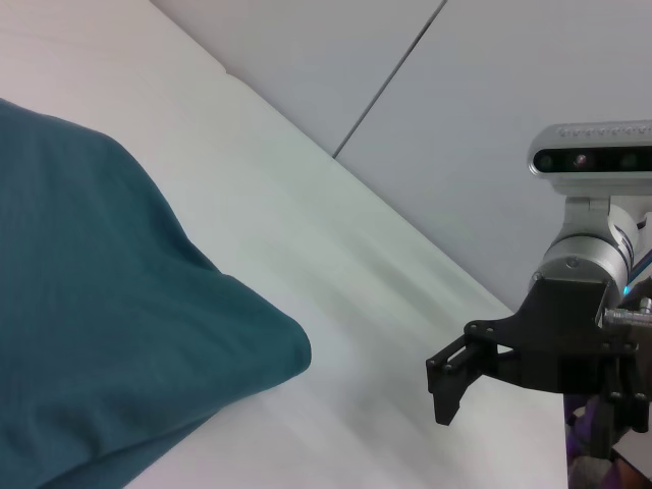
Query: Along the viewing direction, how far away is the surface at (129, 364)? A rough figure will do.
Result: 301mm
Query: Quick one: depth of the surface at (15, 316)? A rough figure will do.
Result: 283mm
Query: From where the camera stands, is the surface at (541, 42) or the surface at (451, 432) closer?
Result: the surface at (451, 432)
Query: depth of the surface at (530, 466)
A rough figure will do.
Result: 507mm
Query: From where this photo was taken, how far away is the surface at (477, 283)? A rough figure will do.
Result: 837mm
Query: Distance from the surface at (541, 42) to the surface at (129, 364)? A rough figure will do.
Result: 668mm
